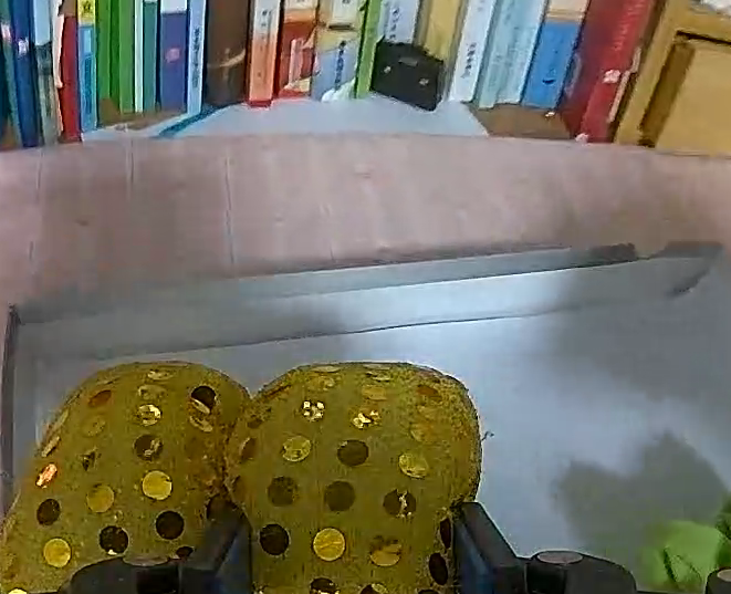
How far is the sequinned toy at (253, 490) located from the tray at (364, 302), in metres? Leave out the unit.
0.163
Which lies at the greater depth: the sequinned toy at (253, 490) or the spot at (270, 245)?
spot at (270, 245)
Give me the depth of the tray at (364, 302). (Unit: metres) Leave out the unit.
0.305
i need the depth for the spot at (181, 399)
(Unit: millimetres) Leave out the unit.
165
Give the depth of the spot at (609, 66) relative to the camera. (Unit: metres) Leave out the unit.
0.415
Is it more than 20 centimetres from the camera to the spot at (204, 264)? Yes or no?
yes
